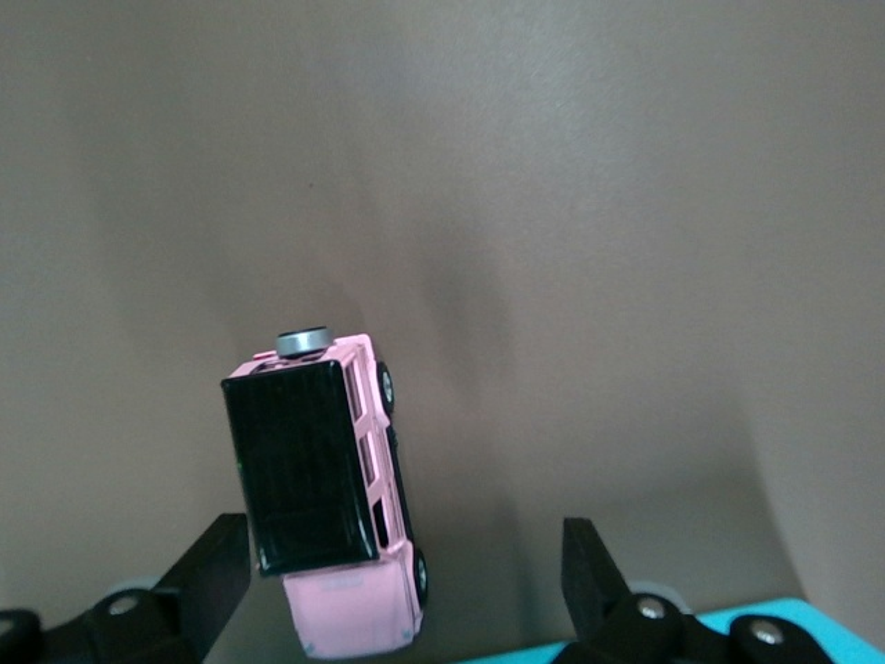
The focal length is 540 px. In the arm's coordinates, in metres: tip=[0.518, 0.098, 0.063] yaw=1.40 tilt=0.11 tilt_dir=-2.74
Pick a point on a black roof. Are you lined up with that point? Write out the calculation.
Black roof: at (291, 414)
Going straight down, the gripper lands at: (423, 486)
Gap right in the picture ≈ -0.033 m
Gap up in the picture ≈ 0.037 m
Picture right, in the arm's axes = (cos(yaw), sin(yaw)) = (cos(1.40), sin(1.40)) = (0.170, 0.985)
Picture up, in the arm's axes = (-sin(yaw), cos(yaw)) = (-0.985, 0.170)
Move = gap right · picture right + gap up · picture up = -0.033 · (0.170, 0.985) + 0.037 · (-0.985, 0.170) = (-0.042, -0.026) m
Target = tip + move = (0.518, 0.098) + (-0.042, -0.026) = (0.476, 0.072) m
Length of the move = √((-0.042)² + (-0.026)²) = 0.049 m
Lined up (within 0.02 m)? 0.049 ≥ 0.02, so no
